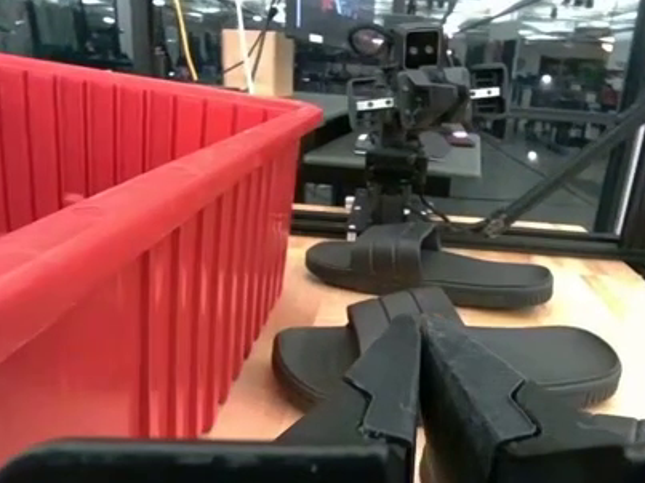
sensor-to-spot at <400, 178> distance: 74.1 cm
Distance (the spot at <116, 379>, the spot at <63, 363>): 4.0 cm
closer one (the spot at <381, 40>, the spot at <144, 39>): the spot at <381, 40>
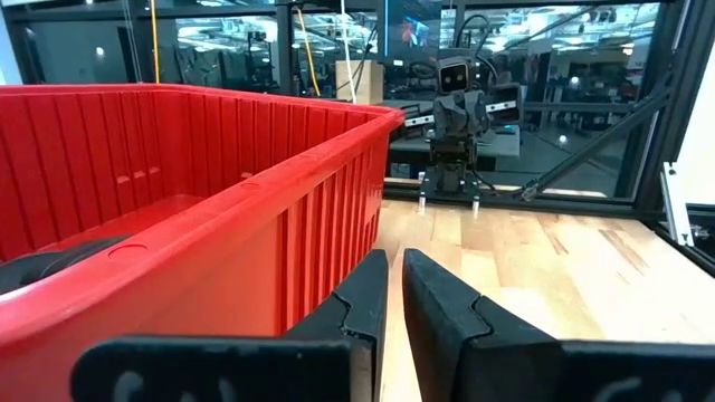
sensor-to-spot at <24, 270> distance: 34.3 cm
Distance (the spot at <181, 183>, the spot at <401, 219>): 43.3 cm
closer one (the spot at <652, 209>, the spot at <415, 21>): the spot at <652, 209>
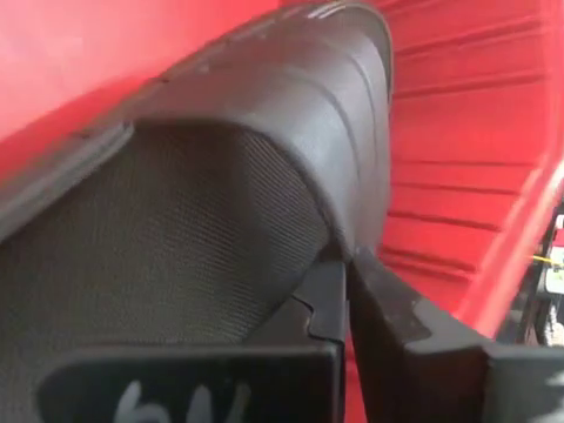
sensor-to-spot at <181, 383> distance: 3.5 cm
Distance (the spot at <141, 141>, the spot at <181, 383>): 7.7 cm
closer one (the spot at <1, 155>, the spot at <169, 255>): the spot at <169, 255>
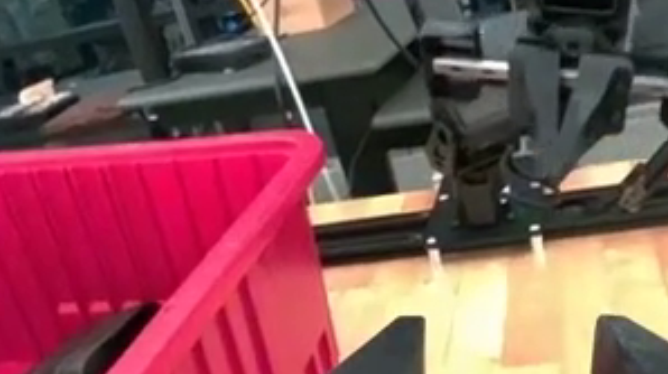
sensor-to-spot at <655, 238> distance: 71.7 cm
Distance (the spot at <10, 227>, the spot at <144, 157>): 15.8 cm
